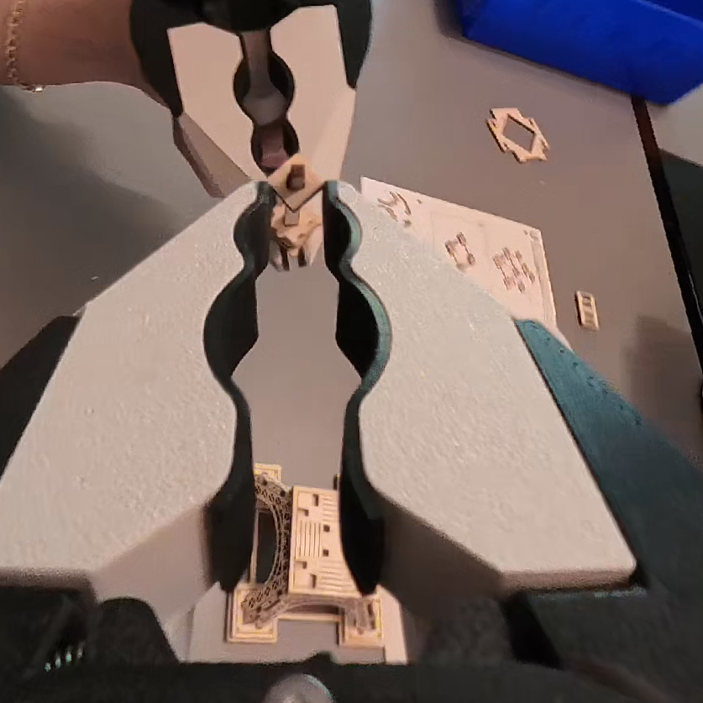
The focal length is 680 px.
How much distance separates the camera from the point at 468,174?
55.1 centimetres

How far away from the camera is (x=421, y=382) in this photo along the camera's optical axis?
0.087 m

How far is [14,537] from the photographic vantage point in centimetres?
6.7

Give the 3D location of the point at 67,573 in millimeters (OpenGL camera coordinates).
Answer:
(-27, -20, -65)

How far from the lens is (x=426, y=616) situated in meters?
0.079

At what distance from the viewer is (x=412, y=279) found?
4.04 inches

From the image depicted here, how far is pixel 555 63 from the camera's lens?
2.163 ft

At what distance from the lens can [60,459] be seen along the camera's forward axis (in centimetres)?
7.4

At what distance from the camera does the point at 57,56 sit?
0.333 metres

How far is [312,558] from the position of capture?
0.339 m

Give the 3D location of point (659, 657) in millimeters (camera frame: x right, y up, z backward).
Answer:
(25, -25, -64)
